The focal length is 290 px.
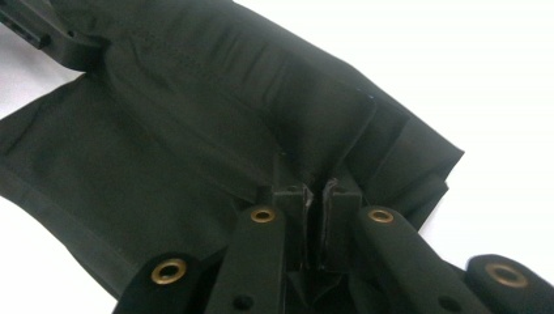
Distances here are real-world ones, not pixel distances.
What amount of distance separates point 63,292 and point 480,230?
0.628 feet

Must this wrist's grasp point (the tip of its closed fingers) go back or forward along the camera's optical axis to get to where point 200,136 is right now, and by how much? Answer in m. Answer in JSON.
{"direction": "forward", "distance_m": 0.026}

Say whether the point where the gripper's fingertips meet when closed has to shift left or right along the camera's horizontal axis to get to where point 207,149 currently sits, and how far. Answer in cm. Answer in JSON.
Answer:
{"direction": "left", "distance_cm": 4.2}

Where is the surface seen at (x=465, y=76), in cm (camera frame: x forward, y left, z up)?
(18.2, -12.2, 5.2)

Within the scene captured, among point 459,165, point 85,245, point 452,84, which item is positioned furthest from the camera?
point 452,84

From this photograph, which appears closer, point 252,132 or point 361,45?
point 252,132

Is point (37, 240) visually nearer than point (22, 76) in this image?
Yes

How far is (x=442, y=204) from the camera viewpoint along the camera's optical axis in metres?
0.128

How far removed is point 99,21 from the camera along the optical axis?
0.517 feet

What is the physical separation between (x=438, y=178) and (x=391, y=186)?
0.90 inches

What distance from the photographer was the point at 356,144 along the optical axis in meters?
0.114

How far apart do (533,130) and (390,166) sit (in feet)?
0.352

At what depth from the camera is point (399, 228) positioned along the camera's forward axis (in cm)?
6.6

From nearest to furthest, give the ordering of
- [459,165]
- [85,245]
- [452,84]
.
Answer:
[85,245]
[459,165]
[452,84]

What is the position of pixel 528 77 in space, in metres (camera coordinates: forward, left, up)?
(0.181, -0.161, 0.050)

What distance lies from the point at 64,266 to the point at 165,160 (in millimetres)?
62

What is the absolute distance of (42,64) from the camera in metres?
0.195

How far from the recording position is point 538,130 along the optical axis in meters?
0.159

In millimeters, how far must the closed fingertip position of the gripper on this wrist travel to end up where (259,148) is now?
26

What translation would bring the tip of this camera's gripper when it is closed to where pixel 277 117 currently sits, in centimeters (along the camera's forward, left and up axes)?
(1.6, 0.8, 2.4)

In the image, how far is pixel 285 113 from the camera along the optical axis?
0.125 meters

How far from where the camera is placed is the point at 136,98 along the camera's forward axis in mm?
155

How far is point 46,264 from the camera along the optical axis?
0.130m

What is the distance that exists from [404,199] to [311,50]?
0.081 meters

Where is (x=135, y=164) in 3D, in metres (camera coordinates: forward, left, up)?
(0.141, 0.071, -0.004)

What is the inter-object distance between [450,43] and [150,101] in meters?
0.201
